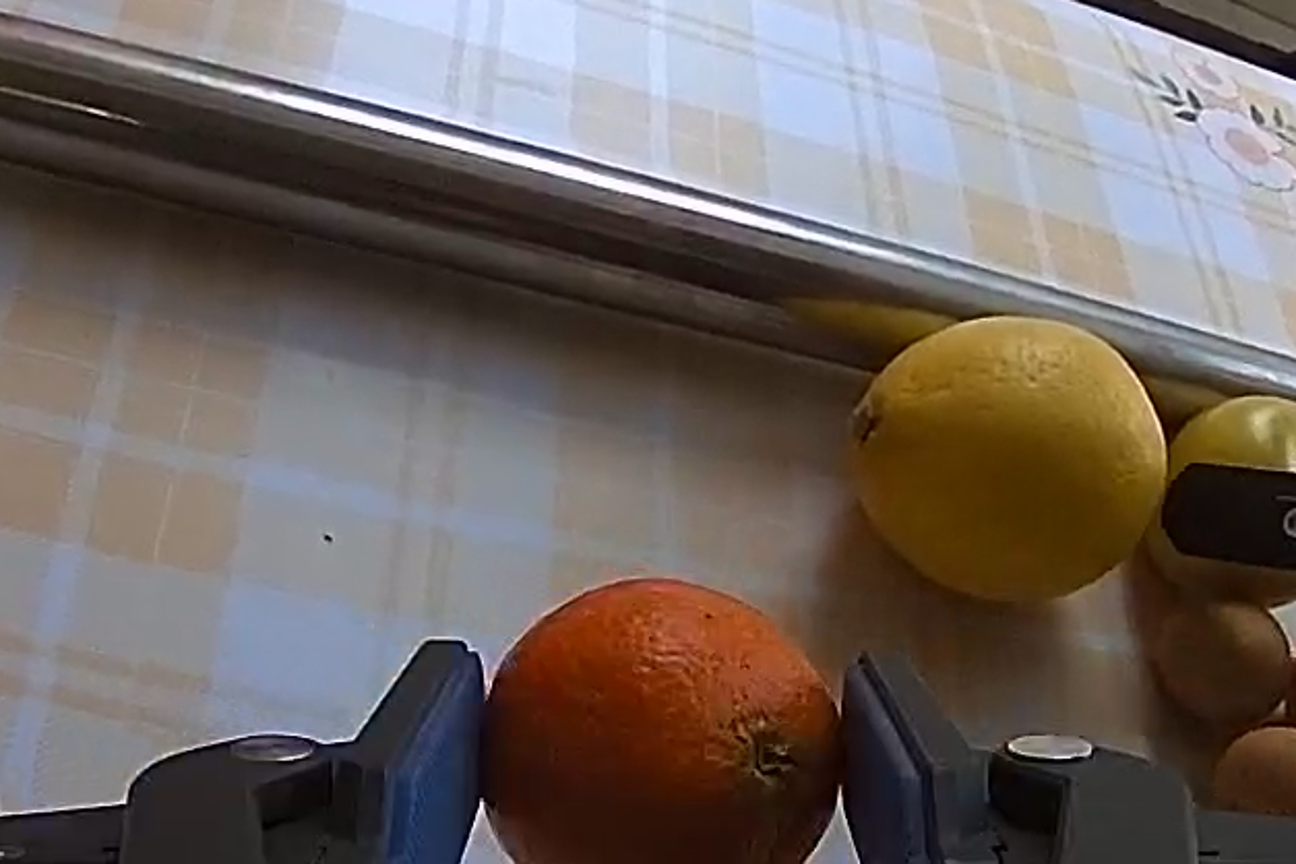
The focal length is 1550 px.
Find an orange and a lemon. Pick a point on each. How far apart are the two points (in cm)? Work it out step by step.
Orange: pixel (664, 749), depth ≈ 13.0 cm
Lemon: pixel (1009, 451), depth ≈ 27.4 cm
Difference across the image ≈ 6.5 cm
Depth difference = 27.4 - 13.0 = 14.4 cm
Straight-line distance = √(difference across the image² + depth difference²) = √(6.5² + 14.4²) = 15.8 cm
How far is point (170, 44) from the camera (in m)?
0.322
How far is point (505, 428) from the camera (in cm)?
29.1
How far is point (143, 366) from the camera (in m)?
0.268
